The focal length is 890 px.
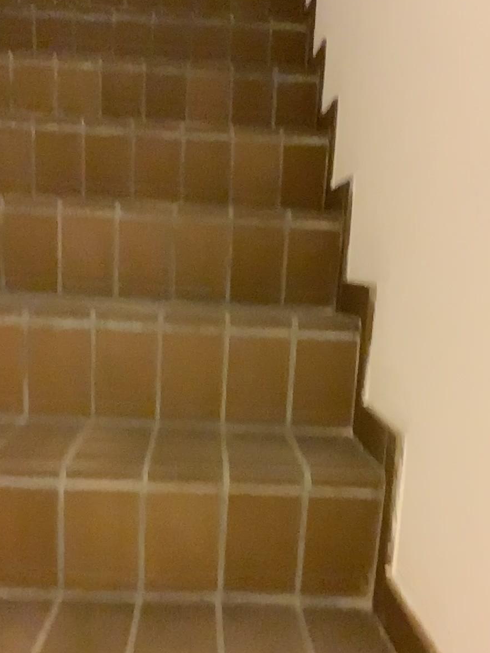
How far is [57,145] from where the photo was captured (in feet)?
6.36

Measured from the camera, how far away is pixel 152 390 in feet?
4.60

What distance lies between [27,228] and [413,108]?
80cm

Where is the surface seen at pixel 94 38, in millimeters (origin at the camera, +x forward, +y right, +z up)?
(2327, -389, 743)

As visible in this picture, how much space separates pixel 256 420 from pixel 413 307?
15.2 inches

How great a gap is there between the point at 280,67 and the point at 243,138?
419mm

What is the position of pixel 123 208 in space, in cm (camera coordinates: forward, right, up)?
(171, -23, 23)

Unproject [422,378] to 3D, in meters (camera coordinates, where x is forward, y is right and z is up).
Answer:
(1.04, 0.21, -0.06)

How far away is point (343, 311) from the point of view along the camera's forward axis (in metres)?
1.44

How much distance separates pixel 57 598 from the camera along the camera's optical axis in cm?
111

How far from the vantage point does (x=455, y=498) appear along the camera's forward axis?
88 cm

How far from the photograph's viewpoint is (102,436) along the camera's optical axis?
1.23m

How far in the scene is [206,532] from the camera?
115 centimetres

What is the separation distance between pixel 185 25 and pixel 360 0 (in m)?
0.87

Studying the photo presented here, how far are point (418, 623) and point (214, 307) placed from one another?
0.71m

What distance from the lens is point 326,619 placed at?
1.10m

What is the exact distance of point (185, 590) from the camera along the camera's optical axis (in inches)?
45.9
